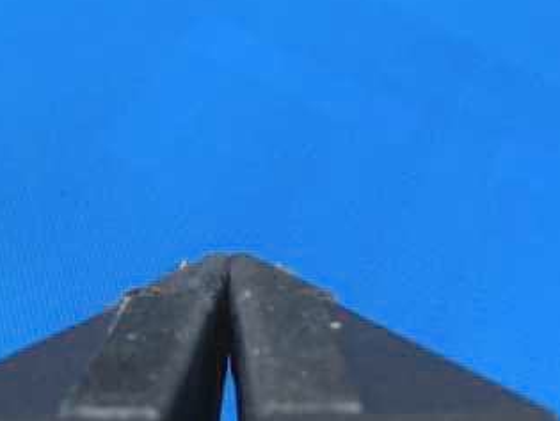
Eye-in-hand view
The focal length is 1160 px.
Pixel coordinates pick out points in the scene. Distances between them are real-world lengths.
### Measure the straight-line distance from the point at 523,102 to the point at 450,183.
1.9 inches

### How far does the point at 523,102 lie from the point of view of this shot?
14.3 inches

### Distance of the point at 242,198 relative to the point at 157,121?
1.3 inches

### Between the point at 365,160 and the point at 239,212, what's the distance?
1.8 inches

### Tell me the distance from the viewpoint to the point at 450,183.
13.0 inches

